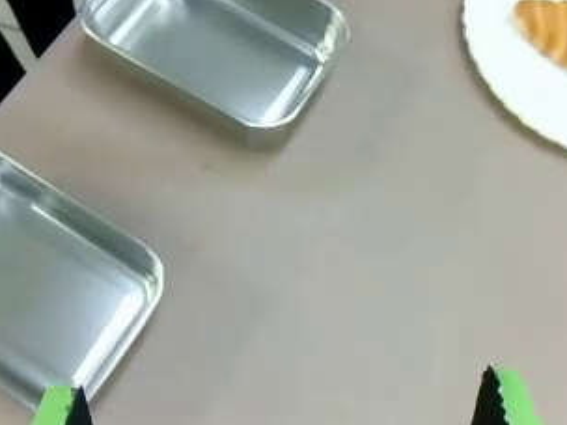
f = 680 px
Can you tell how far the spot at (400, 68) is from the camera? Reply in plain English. The depth of the spot at (400, 68) is 56.0 cm.
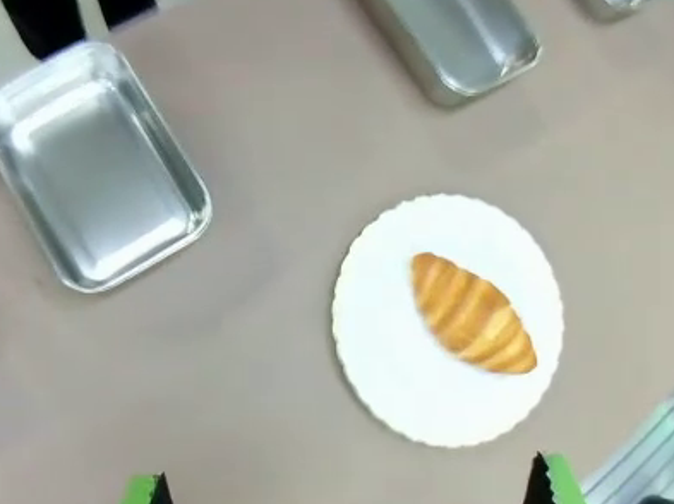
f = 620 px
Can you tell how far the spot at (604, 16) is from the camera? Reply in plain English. The depth of the spot at (604, 16) is 65.2 cm.
